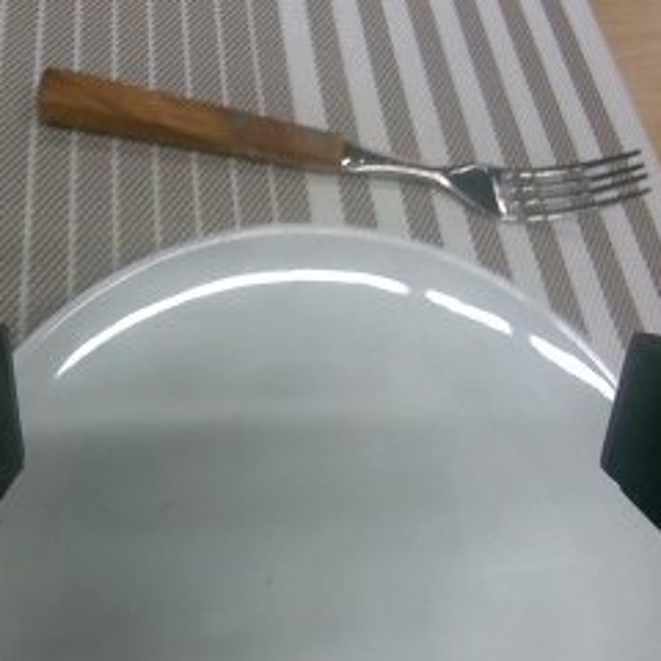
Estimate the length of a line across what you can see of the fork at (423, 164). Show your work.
Physical size ≈ 21.8 cm
Edges: (40, 111), (637, 195)
Size in the image = sqrt((637 - 40)^2 + (195 - 111)^2) = 603 px
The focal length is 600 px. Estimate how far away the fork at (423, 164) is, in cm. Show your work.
Distance from the camera = focal length * physical size / size in the image = 600 * 21.8 / 603 = 21.7 cm
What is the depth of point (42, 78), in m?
0.18
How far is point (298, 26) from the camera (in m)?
0.23
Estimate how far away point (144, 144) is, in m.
0.20
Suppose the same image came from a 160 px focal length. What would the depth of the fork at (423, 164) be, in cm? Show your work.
Distance from the camera = focal length * physical size / size in the image = 160 * 21.8 / 603 = 5.8 cm
